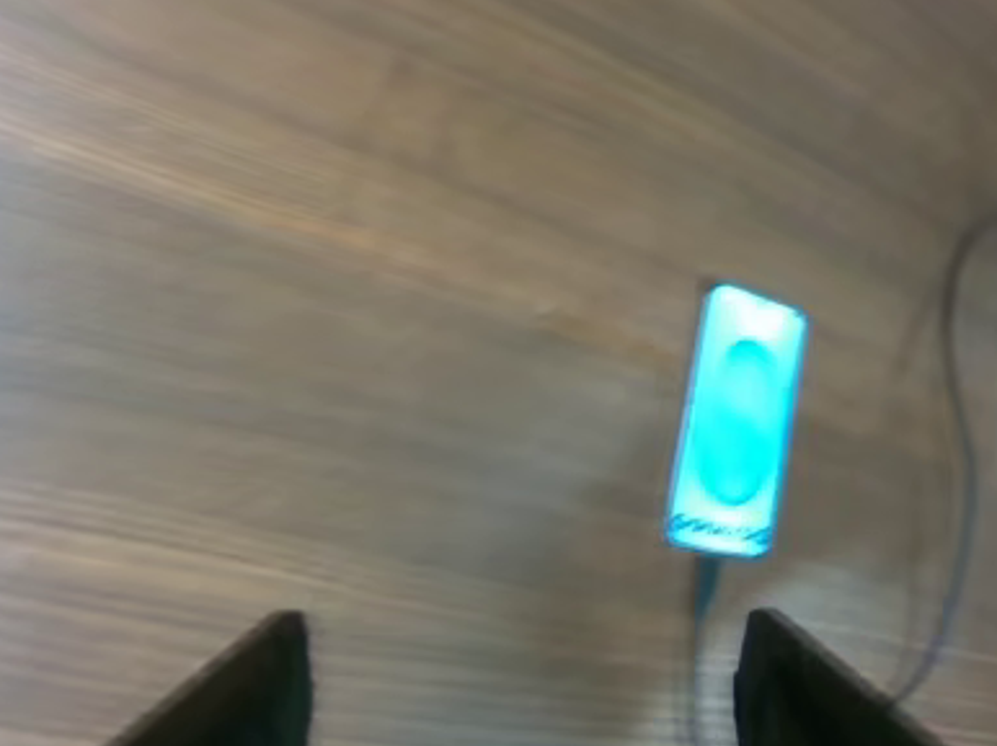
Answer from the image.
(1) How far past the fingertips, in the pointing direction, is the phone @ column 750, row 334 in cm?
Solution: 36 cm
(2) Looking down from my wrist, is the phone off to my left?
Solution: no
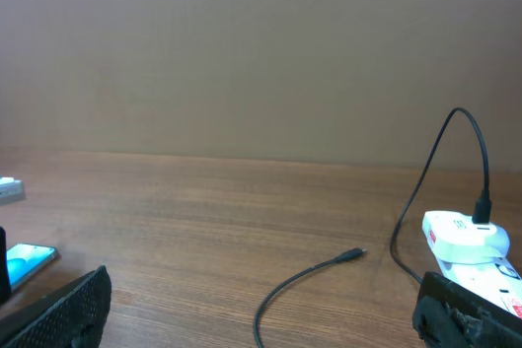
(3) How far past the fingertips, in the pointing direction, is the phone @ column 29, row 257 in cm?
Solution: 24 cm
(4) Looking down from my wrist, is the phone @ column 29, row 257 off to my left?
Solution: yes
